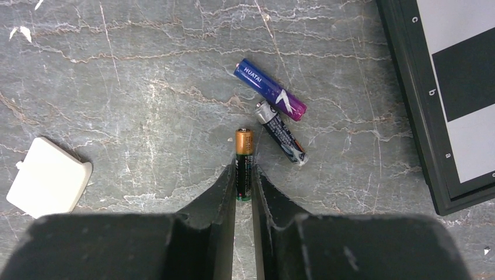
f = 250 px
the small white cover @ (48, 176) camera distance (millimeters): 148
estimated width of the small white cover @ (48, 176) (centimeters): 4.2
